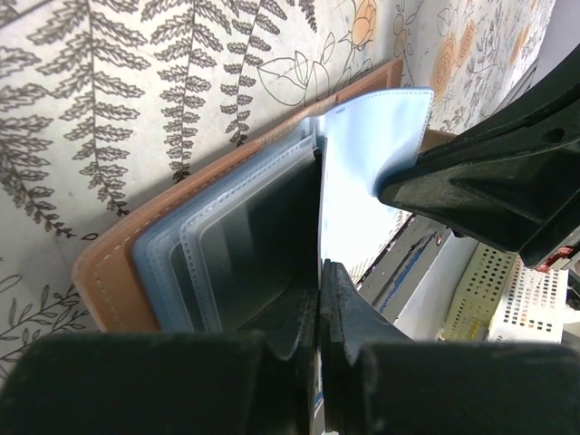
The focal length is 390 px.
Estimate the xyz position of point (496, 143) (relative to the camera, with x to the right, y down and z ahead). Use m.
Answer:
(0.092, -0.033, 0.166)

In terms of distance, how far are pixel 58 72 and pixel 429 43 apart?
188mm

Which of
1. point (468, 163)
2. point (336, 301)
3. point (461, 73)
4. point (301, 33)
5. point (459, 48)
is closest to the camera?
point (336, 301)

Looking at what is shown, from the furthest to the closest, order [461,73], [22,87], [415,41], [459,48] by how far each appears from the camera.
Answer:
1. [461,73]
2. [459,48]
3. [415,41]
4. [22,87]

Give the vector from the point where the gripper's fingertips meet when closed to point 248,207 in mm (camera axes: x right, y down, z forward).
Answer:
(-24, -23, -35)

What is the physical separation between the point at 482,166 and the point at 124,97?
0.149 m

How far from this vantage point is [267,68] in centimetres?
11.3

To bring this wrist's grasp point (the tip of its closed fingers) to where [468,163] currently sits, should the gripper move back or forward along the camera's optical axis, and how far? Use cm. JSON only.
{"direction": "forward", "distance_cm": 2.1}

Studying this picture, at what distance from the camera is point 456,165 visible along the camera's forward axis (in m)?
0.171

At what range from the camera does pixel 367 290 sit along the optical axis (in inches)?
10.73

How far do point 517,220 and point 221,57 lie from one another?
165 millimetres

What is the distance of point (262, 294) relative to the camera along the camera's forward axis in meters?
0.131

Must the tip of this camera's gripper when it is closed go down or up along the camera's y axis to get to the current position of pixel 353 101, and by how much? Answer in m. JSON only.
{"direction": "up", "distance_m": 0.065}

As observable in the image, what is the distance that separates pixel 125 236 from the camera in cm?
9.0

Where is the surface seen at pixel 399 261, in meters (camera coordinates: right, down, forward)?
(0.091, 0.037, 0.317)

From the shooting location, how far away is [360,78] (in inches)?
6.24

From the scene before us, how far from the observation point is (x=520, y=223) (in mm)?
187

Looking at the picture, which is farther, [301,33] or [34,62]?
[301,33]

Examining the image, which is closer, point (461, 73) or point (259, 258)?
point (259, 258)

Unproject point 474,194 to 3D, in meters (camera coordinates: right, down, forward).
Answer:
(0.089, -0.011, 0.180)

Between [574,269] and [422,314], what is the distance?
1.170 meters

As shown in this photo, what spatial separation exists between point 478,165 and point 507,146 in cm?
1.4

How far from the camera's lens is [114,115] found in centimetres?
8.3

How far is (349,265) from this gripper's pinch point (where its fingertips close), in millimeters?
75

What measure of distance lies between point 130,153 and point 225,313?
2.09 inches

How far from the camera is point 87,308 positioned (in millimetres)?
90

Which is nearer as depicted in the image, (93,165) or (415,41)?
(93,165)
